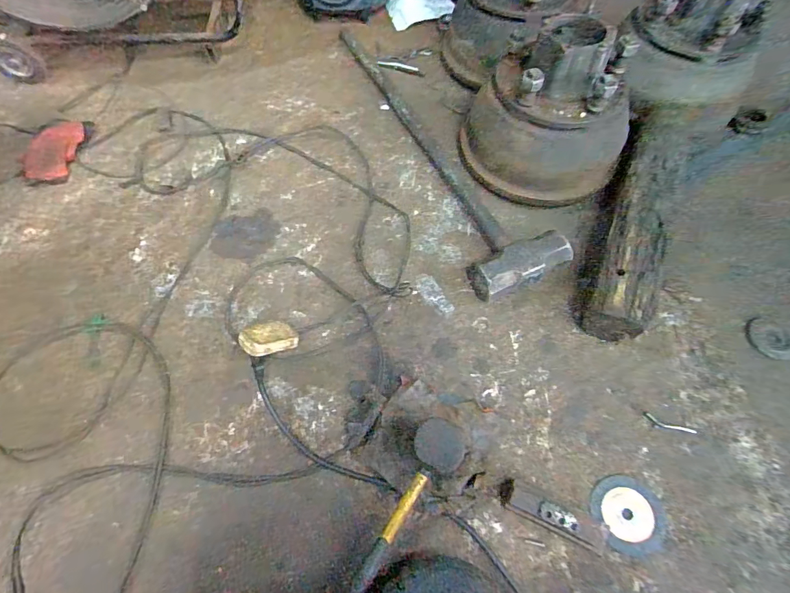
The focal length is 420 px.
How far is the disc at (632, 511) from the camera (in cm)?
61.2
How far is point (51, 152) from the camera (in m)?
0.934
